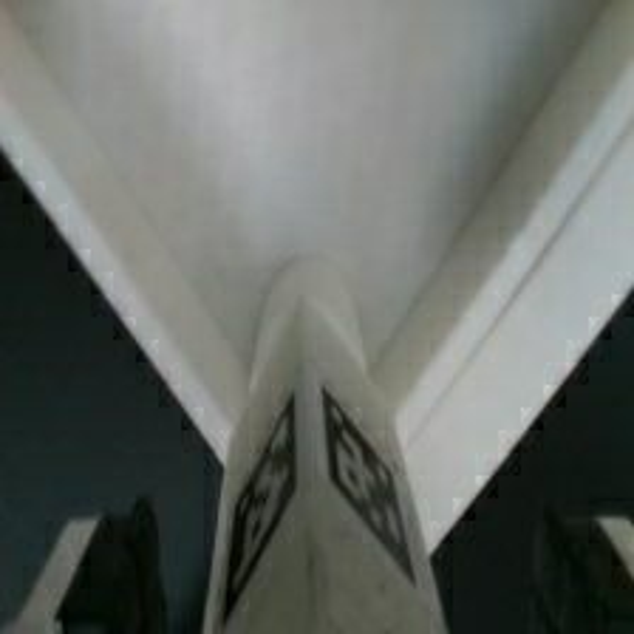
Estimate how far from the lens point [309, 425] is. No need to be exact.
0.08m
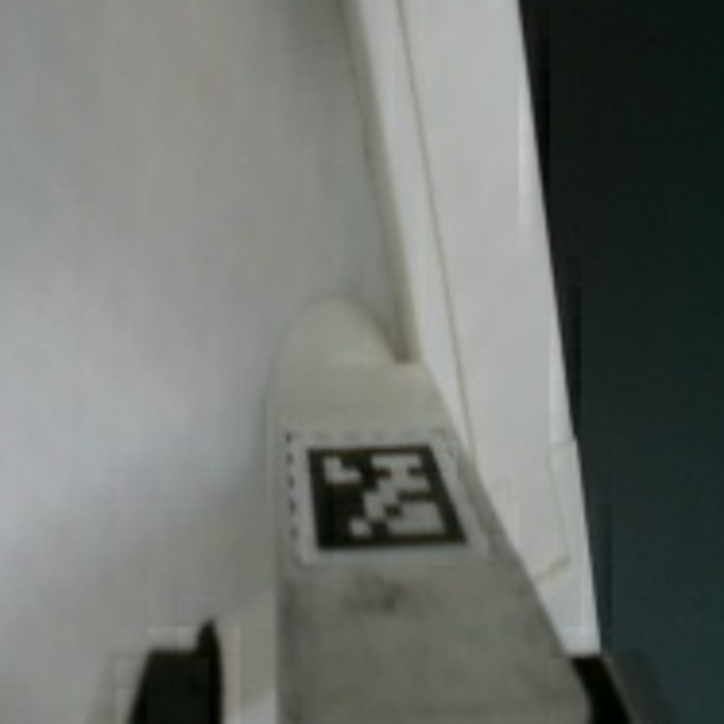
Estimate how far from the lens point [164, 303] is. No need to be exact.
0.14m
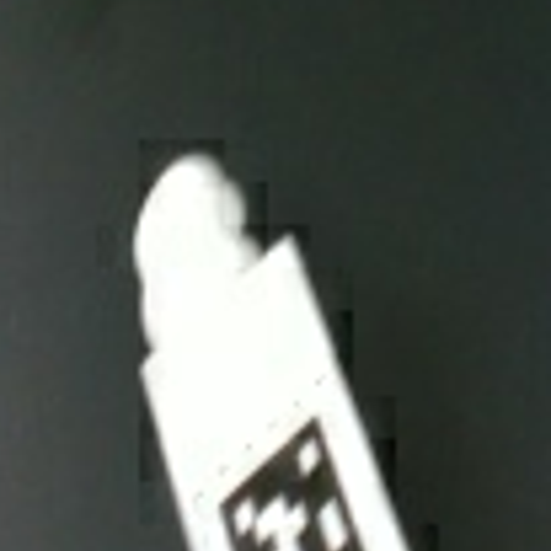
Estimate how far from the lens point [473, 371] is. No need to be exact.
0.18m
